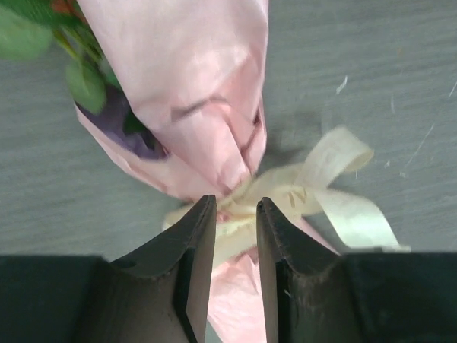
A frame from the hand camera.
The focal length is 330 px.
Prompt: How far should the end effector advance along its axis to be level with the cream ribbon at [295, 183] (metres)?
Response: Around 0.029 metres.

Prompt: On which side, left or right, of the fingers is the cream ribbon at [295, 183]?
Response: Right.

